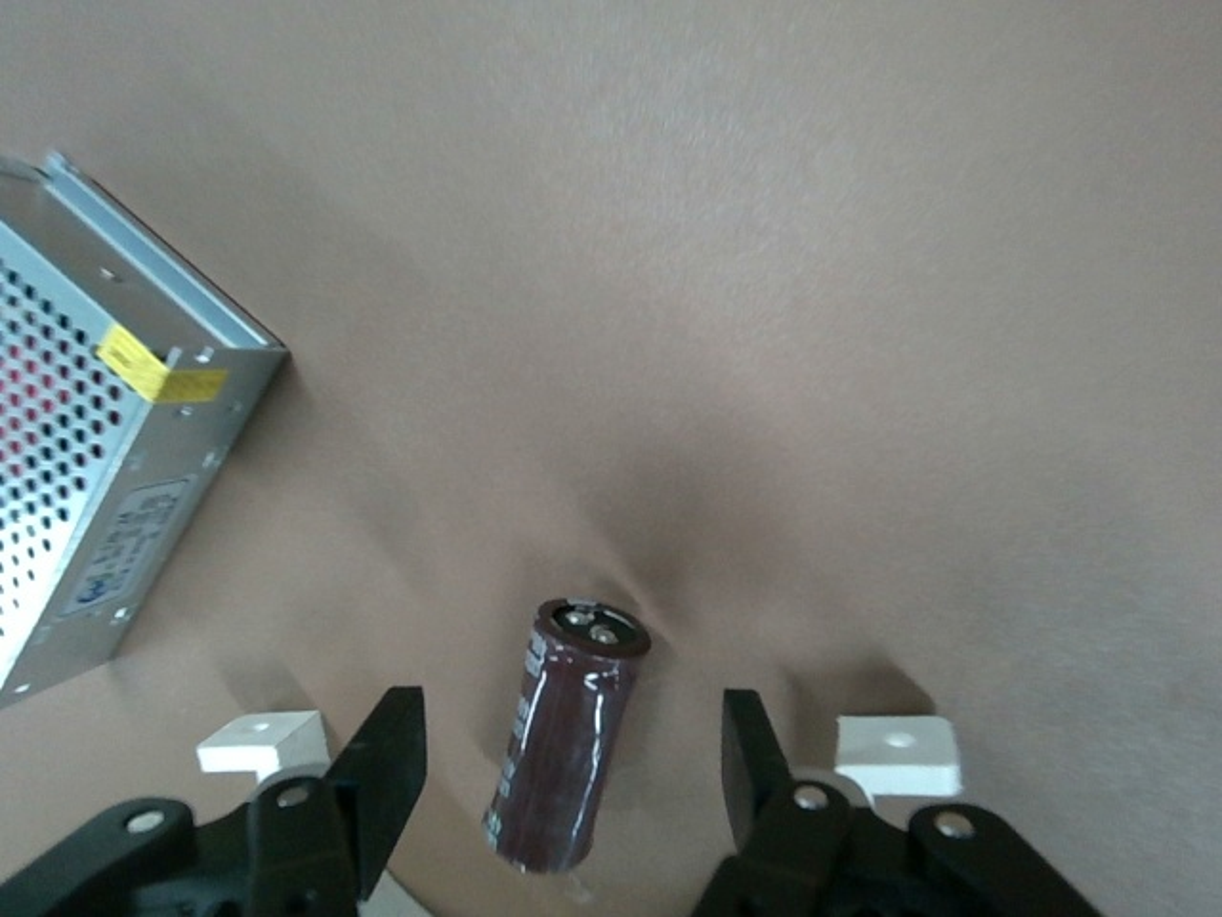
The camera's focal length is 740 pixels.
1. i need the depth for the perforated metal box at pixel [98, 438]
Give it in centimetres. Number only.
18.0
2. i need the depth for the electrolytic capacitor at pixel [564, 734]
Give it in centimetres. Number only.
16.6
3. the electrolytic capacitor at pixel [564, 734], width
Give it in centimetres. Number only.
2.3
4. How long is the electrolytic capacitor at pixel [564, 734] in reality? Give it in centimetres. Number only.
6.4
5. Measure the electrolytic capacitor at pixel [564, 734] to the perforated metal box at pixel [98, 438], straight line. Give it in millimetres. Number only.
134
